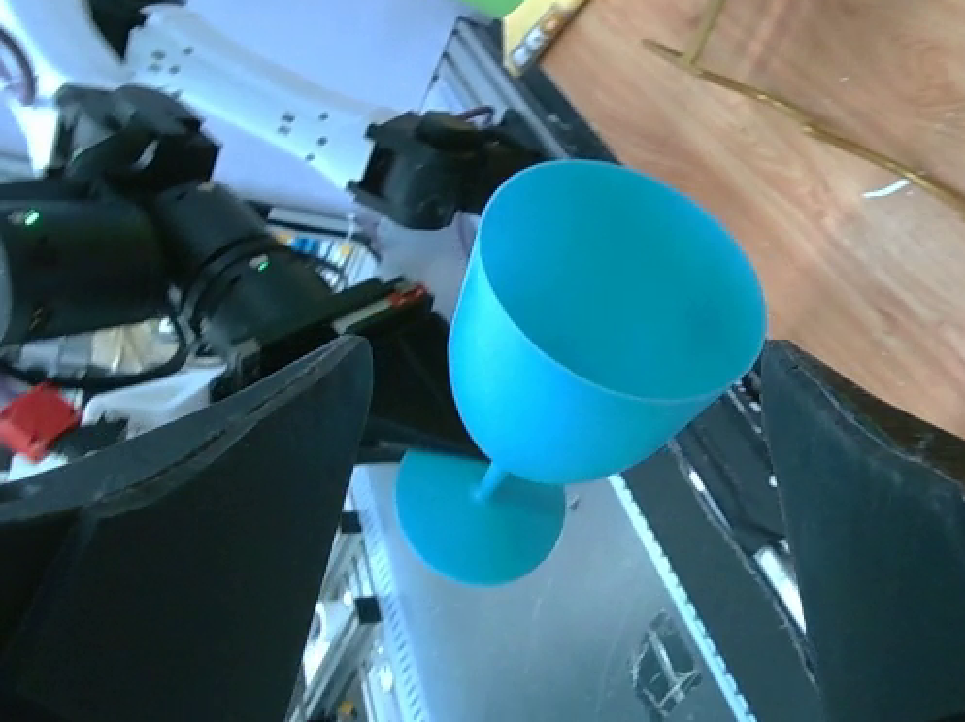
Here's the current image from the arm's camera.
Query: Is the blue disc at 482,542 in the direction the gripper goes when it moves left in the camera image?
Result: yes
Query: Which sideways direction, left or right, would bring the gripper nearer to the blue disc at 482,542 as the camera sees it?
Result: left
